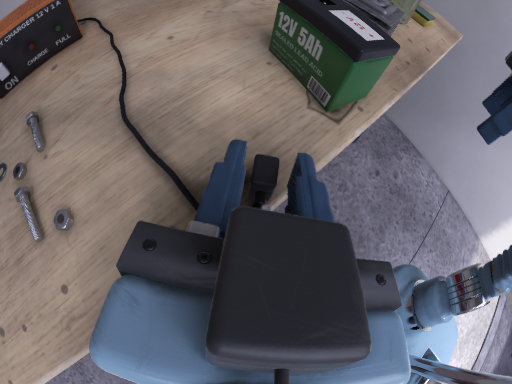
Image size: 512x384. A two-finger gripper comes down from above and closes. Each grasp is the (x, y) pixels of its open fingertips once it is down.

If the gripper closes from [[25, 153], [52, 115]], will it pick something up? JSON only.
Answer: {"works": true}

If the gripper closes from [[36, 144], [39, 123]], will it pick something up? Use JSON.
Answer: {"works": false, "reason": "too_narrow"}

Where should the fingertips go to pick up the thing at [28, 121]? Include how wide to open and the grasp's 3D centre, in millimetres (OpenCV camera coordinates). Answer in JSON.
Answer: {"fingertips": [[28, 141], [47, 125]], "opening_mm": 31, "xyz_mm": [-240, -64, 176]}

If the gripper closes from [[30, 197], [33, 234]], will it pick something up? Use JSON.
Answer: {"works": false, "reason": "too_narrow"}

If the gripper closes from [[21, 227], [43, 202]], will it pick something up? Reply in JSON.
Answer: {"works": true}

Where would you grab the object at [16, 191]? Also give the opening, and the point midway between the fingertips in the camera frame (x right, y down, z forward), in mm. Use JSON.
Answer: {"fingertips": [[22, 223], [42, 206]], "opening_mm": 31, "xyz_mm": [-208, 22, 149]}

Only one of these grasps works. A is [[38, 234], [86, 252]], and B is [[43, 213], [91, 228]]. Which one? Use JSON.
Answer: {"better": "B", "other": "misses"}

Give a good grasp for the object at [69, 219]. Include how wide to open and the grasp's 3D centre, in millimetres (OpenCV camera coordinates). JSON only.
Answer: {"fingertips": [[58, 243], [73, 199]], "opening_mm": 40, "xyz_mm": [-164, 25, 156]}

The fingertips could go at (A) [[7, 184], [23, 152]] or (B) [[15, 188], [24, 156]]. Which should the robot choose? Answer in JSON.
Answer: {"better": "B", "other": "slips"}

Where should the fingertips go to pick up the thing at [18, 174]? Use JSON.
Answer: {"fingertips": [[13, 189], [30, 155]]}

